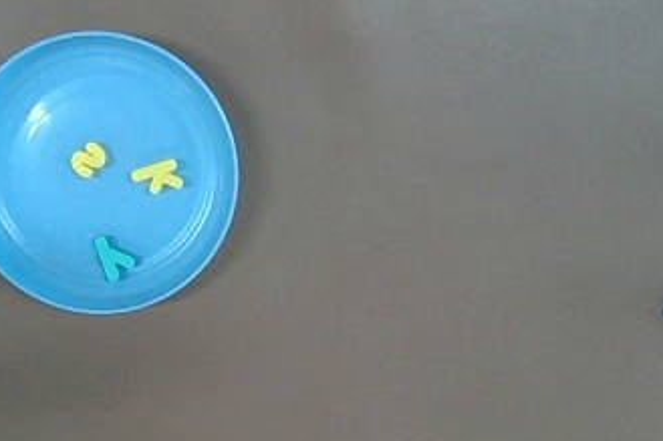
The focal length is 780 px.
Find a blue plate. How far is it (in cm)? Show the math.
Pixel: (117, 240)
Edge pixels: (96, 31), (96, 313)
Span in pixels = 313 - 31 = 282 px
Real span ≈ 19.9 cm
Depth = focal length × real span / span in pixels = 780 × 19.9 / 282 = 55.0 cm
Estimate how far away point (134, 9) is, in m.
0.550
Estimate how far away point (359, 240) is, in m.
0.568
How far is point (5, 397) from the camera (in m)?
0.595
